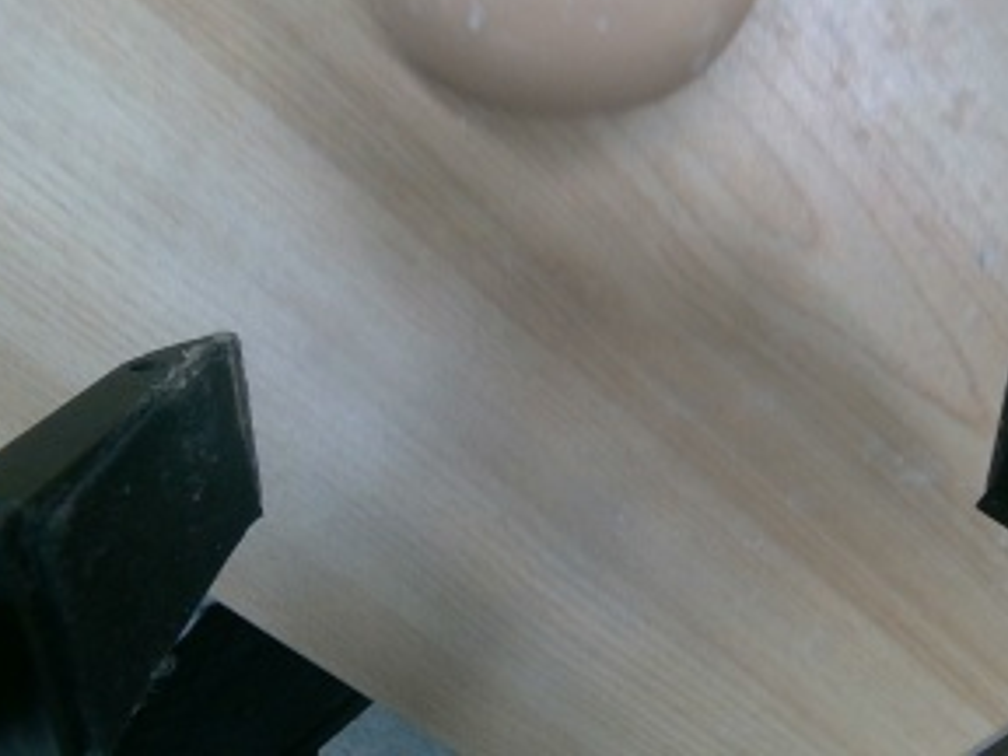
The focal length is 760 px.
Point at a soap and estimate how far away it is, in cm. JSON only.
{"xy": [568, 5], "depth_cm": 9.1}
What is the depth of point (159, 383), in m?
0.07
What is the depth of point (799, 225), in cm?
12.6
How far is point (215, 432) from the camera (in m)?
0.08
